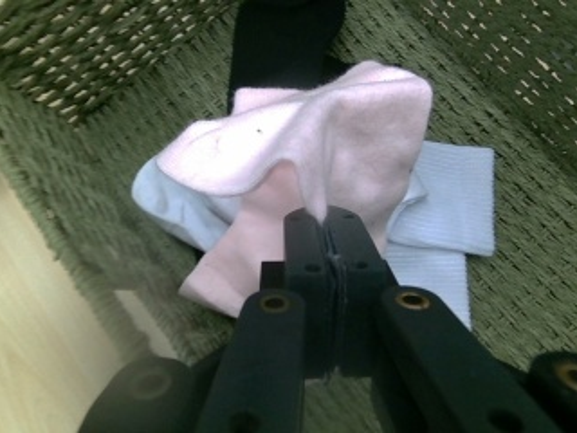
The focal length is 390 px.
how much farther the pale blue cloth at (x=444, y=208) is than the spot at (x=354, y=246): 15.0 cm.
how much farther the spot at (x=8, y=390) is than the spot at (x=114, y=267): 8.2 cm.
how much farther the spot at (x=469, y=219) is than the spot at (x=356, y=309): 15.7 cm.
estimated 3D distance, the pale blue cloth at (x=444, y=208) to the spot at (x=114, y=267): 18.9 cm.
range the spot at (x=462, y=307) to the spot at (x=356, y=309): 18.0 cm.
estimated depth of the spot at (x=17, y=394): 26.5 cm.
